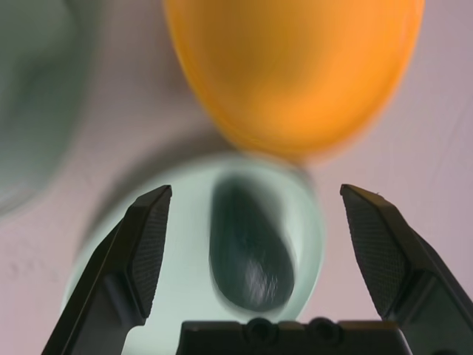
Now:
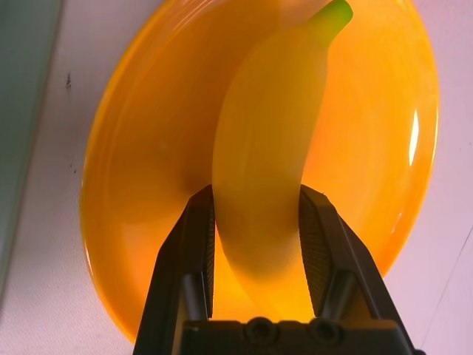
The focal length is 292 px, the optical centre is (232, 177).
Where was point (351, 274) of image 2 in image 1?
on the gripper
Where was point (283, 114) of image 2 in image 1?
out of view
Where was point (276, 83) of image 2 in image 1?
out of view
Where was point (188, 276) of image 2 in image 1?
on the gripper
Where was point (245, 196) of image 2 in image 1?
out of view
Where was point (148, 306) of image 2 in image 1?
on the gripper
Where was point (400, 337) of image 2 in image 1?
on the gripper
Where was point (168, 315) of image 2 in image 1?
on the gripper
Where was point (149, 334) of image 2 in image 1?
on the gripper
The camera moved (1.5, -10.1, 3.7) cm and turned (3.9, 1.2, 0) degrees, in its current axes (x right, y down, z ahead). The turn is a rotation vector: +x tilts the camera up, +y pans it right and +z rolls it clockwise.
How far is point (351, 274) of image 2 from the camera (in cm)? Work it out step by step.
Same point in image 1: it moves with the camera, so can't triangulate
Depth by eye ≈ 7.9 cm
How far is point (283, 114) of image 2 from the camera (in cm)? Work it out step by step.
Same point in image 1: out of view, so can't triangulate
Depth by eye ≈ 10.1 cm
